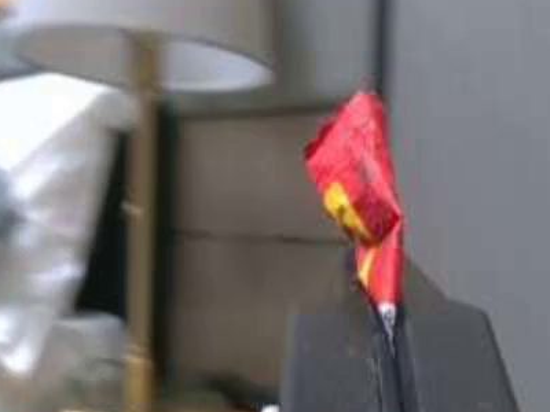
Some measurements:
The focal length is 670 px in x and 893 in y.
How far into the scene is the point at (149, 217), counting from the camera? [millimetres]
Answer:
681
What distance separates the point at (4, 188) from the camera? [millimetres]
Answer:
713
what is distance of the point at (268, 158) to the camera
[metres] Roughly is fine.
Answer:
0.65
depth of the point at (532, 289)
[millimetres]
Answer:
563
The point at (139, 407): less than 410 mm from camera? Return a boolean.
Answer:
False
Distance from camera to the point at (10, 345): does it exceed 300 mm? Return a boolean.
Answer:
True
